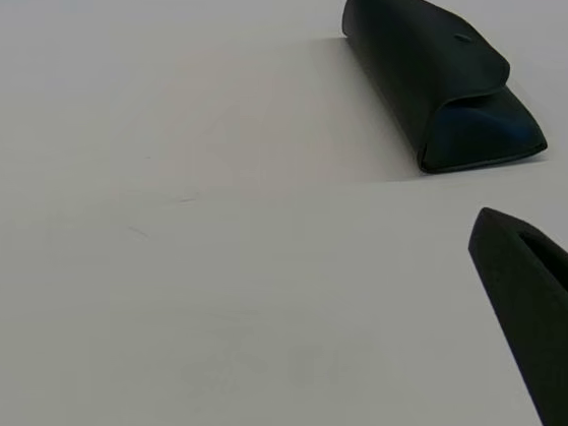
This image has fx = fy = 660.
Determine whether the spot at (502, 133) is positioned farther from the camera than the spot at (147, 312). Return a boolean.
true
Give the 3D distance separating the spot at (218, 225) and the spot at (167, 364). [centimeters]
I get 8.8 cm.
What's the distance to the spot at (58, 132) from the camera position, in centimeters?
Roughly 38.3 cm.
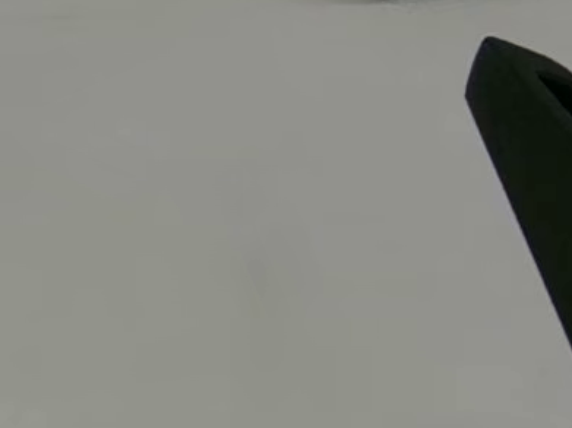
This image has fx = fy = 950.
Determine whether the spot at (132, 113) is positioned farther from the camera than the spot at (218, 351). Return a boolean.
true
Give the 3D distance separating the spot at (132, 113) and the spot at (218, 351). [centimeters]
I get 8.9 cm.
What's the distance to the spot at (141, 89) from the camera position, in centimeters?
Roughly 30.1 cm.
